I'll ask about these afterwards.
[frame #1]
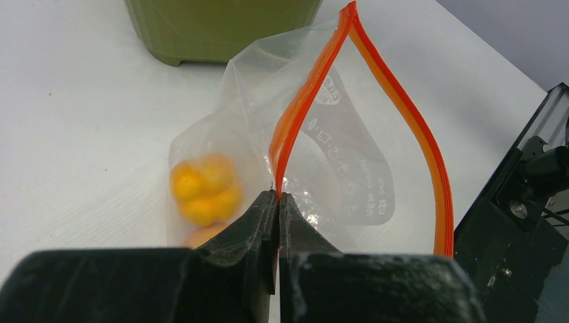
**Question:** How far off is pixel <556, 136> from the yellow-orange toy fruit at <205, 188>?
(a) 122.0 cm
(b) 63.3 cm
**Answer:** b

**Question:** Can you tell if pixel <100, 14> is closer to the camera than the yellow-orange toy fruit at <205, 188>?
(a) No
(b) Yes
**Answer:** a

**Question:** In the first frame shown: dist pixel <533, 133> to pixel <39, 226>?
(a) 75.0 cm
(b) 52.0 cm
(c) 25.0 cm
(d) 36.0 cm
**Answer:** a

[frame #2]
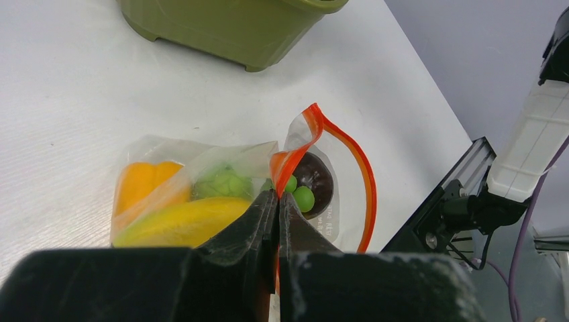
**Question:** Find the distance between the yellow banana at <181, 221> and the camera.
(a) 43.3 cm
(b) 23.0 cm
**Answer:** b

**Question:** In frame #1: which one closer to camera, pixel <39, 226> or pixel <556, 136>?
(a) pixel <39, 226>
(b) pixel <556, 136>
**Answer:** a

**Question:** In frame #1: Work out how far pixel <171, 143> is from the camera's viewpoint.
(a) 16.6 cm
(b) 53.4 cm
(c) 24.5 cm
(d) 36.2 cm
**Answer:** d

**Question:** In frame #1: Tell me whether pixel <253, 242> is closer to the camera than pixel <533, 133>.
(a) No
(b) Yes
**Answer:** b

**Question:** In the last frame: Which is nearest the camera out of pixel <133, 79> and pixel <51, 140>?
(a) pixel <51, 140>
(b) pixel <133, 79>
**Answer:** a

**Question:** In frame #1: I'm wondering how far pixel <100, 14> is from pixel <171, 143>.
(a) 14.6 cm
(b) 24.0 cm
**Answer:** b

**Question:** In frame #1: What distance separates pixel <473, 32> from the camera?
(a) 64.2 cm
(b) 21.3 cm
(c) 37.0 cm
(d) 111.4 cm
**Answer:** a

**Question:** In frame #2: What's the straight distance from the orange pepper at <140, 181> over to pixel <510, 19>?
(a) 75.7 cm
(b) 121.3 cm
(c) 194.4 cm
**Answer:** a

